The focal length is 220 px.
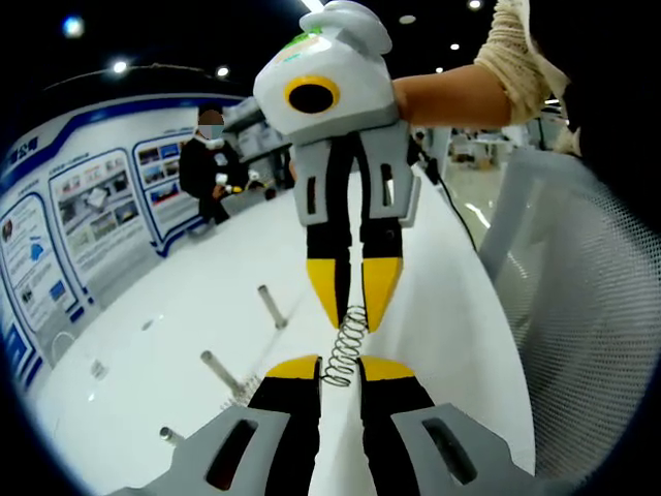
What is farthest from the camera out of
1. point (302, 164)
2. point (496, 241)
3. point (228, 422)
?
point (496, 241)

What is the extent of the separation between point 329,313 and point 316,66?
0.450 ft

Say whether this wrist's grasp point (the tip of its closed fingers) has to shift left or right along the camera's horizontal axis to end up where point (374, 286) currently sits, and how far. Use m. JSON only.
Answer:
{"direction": "right", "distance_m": 0.019}

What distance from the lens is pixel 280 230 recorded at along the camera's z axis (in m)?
0.638

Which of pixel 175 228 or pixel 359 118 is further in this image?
pixel 175 228

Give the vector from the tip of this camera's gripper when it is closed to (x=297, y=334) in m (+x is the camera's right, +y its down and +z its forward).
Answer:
(-0.045, 0.033, 0.118)

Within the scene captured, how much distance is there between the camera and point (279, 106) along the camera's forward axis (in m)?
0.093

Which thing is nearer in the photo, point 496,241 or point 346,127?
point 346,127

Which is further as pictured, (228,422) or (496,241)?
(496,241)

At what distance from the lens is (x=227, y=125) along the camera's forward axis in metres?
2.307

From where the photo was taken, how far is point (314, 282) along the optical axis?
13.5cm

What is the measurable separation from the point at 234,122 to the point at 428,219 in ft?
9.461

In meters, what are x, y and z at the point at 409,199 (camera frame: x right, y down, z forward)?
(0.041, -0.030, 0.113)

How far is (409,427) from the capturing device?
46mm

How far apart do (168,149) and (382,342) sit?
2720 millimetres

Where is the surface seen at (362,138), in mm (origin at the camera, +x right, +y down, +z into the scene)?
(17, -71, 123)

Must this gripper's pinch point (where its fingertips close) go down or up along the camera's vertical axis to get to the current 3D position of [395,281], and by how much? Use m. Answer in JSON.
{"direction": "up", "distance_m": 0.043}

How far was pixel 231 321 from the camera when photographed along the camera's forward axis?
0.282 metres

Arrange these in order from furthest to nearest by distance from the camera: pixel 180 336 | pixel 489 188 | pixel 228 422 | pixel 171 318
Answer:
pixel 489 188 > pixel 171 318 > pixel 180 336 > pixel 228 422

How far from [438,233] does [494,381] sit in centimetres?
28.9

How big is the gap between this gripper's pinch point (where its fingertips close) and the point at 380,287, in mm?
45

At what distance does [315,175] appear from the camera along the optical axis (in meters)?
0.137

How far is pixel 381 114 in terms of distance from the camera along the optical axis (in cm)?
10.2

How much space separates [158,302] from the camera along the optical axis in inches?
16.23

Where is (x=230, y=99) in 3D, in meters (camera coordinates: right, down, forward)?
(-1.593, -2.362, 2.473)

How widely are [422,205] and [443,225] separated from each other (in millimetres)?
154

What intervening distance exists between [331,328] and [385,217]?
0.507ft
